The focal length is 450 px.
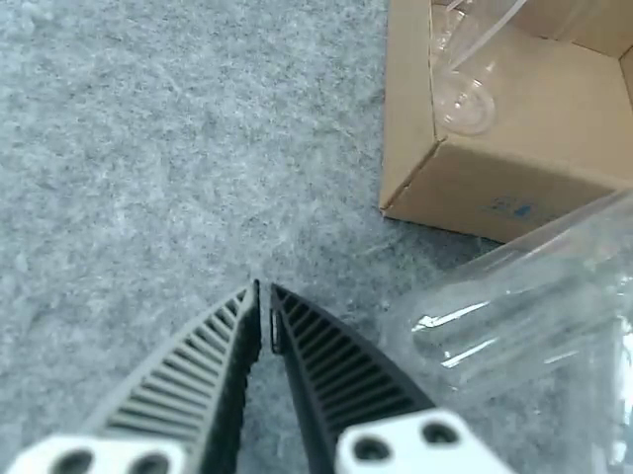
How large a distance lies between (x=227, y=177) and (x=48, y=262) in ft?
0.234

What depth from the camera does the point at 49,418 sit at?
137 mm

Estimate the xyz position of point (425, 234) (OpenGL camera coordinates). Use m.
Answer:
(0.047, 0.004, -0.190)

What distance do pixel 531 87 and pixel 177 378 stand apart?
0.835 ft

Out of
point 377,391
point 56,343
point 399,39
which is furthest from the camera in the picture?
point 399,39

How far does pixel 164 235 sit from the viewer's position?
0.547 ft

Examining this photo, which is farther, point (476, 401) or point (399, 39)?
point (399, 39)

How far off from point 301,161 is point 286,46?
0.070 metres

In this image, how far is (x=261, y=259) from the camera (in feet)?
0.558

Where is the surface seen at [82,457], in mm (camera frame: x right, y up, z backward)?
(-38, -35, -74)

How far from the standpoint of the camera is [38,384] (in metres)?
0.141

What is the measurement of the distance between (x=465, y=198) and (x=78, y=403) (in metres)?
0.150

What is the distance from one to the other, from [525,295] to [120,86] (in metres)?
0.186

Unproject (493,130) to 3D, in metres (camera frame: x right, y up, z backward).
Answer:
(0.094, 0.061, -0.238)

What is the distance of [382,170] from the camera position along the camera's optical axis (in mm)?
198

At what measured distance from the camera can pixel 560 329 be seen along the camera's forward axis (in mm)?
167

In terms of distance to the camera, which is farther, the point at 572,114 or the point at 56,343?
the point at 572,114

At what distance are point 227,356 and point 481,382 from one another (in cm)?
9.9

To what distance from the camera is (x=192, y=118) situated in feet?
0.628

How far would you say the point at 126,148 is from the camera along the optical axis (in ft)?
0.588

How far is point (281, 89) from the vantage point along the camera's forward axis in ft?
0.686

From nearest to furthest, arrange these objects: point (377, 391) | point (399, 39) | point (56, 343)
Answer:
1. point (377, 391)
2. point (56, 343)
3. point (399, 39)

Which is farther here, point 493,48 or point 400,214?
point 493,48
